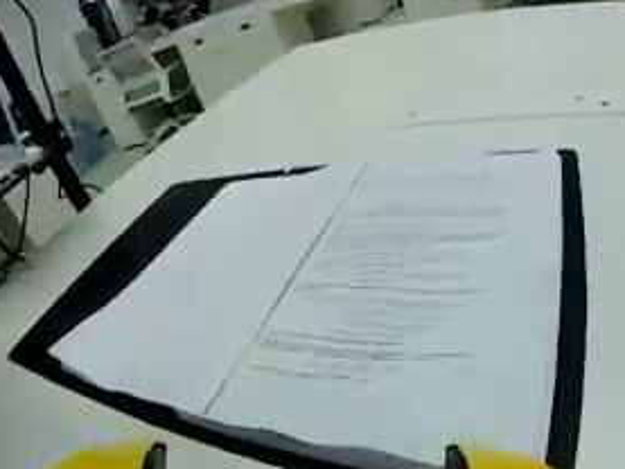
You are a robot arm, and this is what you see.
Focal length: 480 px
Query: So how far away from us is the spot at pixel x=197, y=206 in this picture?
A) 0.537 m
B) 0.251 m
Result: A)
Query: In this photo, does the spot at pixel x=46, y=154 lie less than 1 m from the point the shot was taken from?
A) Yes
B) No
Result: A)
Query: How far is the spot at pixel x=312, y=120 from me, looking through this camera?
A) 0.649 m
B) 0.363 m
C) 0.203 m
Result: A)
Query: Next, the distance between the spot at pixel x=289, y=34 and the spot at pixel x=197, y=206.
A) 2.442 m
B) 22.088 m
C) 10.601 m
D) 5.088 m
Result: A)
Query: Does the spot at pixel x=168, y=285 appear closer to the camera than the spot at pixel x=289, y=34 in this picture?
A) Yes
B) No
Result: A)
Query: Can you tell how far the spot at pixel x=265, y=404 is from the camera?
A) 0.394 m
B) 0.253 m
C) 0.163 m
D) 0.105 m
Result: B)
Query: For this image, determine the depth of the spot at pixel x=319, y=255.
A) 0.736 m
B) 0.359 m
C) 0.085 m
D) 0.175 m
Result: B)
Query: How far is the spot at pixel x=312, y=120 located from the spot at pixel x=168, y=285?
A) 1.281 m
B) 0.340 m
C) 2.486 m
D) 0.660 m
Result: B)
